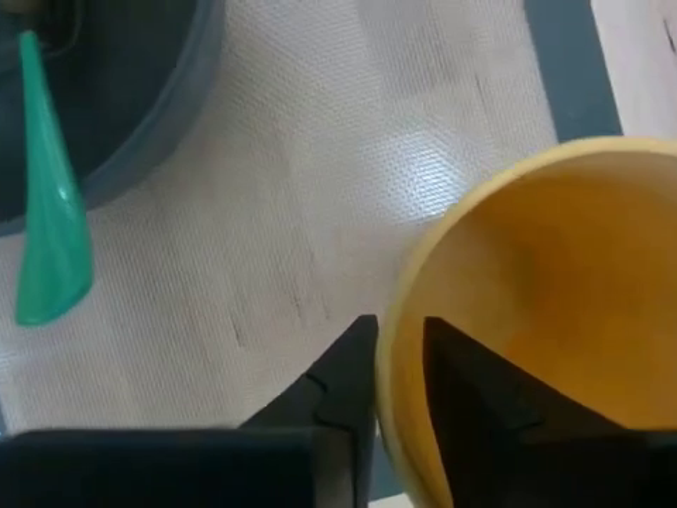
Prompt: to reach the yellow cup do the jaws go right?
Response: yep

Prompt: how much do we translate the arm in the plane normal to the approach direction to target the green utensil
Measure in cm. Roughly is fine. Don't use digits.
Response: seven centimetres to the left, two centimetres up

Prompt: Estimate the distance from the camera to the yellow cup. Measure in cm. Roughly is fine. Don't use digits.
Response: eleven centimetres

